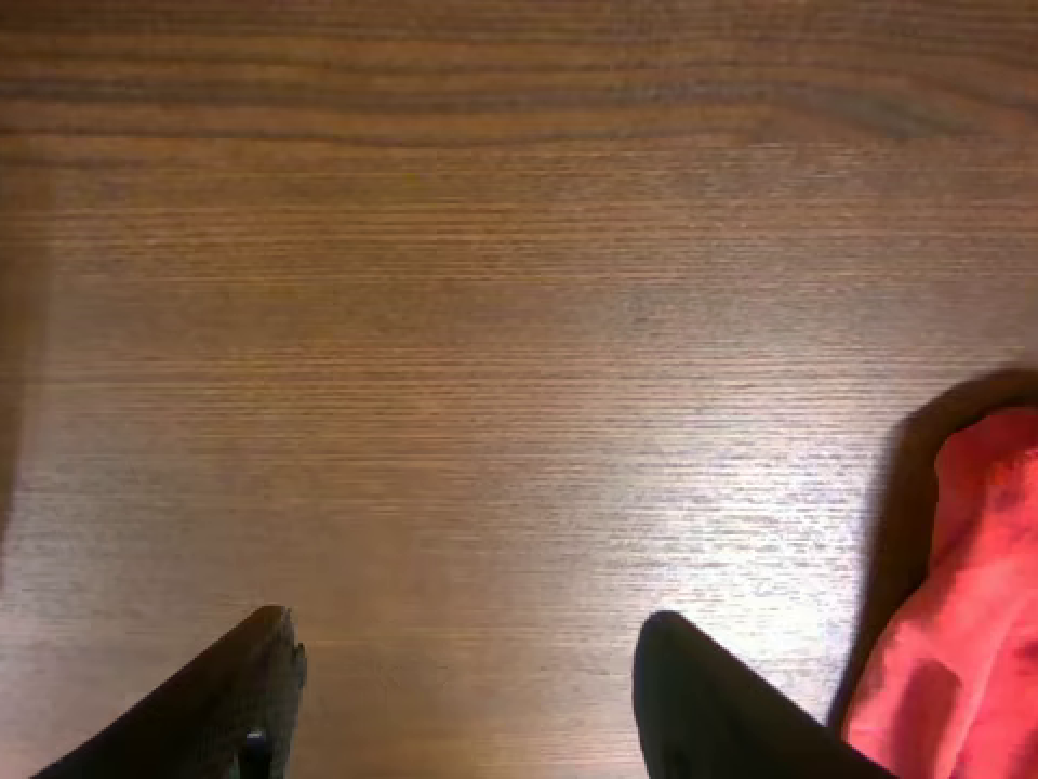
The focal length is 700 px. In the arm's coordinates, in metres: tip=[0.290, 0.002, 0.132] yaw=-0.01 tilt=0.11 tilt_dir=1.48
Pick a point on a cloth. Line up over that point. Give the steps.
Cloth: at (1013, 682)
Going straight down, the gripper lands at: (463, 360)
Gap right in the image ≈ 0.185 m
Gap up in the image ≈ -0.101 m
Image right, in the arm's axes = (cos(yaw), sin(yaw)) = (cos(-0.01), sin(-0.01)) = (1.000, -0.010)
Image up, in the arm's axes = (-sin(yaw), cos(yaw)) = (0.010, 1.000)
Move = gap right · image right + gap up · image up = 0.185 · (1.000, -0.010) + (-0.101) · (0.010, 1.000) = (0.184, -0.103) m
New position = tip + move = (0.290, 0.002) + (0.184, -0.103) = (0.474, -0.101) m
Length of the move = √(0.184² + (-0.103)²) = 0.211 m
Already lined up (within 0.02 m)? 0.211 ≥ 0.02, so no
